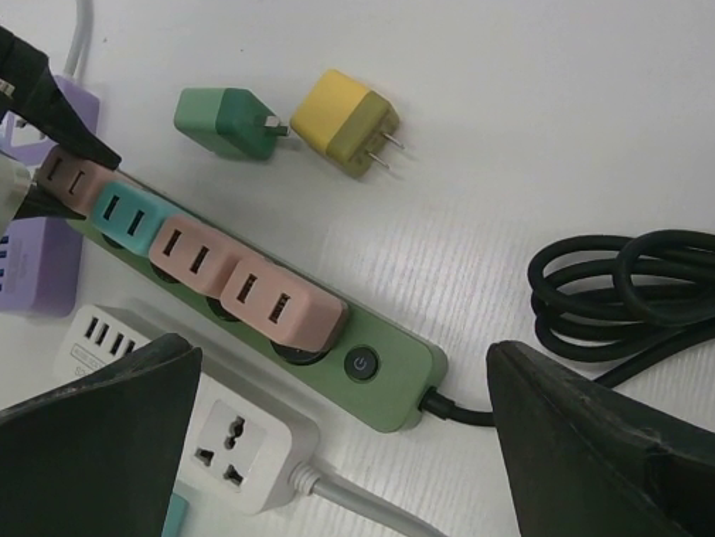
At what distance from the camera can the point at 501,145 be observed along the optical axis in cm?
28.5

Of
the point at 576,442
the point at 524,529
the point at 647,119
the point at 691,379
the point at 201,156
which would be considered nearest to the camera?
the point at 576,442

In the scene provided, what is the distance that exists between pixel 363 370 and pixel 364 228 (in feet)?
0.27

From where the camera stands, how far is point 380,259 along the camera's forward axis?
0.965 feet

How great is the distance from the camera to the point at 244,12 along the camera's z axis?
1.184ft

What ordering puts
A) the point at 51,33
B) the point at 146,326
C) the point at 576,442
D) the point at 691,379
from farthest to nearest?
the point at 51,33
the point at 146,326
the point at 691,379
the point at 576,442

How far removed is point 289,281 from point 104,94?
257mm

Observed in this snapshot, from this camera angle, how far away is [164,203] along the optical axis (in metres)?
0.26

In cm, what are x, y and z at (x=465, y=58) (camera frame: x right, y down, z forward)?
(5.8, -11.3, 30.2)

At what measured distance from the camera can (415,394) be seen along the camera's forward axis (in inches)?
9.64

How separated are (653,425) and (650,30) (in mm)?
252

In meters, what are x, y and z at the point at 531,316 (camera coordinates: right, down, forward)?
(0.082, 0.023, 0.263)

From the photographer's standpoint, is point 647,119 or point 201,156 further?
point 201,156

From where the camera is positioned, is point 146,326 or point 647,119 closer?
point 647,119

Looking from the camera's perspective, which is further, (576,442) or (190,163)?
(190,163)

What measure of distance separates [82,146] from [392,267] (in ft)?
0.54

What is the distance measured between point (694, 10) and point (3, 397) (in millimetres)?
460

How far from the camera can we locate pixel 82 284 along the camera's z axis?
0.36m

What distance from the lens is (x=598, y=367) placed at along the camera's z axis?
246 mm

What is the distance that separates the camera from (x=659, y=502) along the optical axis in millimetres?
68

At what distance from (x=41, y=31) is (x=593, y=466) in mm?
490

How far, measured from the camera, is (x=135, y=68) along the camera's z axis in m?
0.38

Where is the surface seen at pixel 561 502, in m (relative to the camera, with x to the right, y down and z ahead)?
(0.036, 0.042, 0.098)
